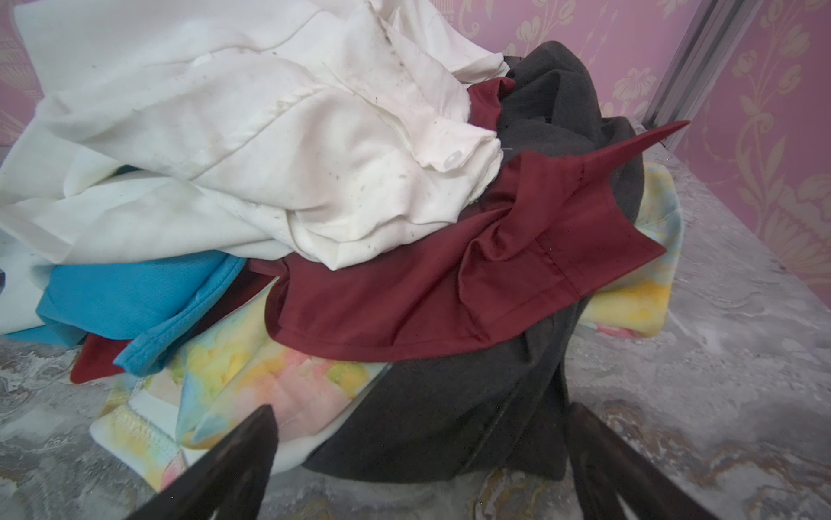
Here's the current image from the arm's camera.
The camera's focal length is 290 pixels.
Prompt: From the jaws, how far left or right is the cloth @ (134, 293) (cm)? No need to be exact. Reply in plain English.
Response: Maybe 15 centimeters left.

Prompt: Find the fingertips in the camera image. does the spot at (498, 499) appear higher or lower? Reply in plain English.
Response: In the camera image, the spot at (498, 499) appears lower than the fingertips.

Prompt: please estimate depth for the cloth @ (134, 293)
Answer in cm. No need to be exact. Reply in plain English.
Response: Its depth is about 16 centimeters.

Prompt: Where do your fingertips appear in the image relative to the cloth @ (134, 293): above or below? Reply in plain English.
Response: The fingertips appear below the cloth @ (134, 293) in the image.

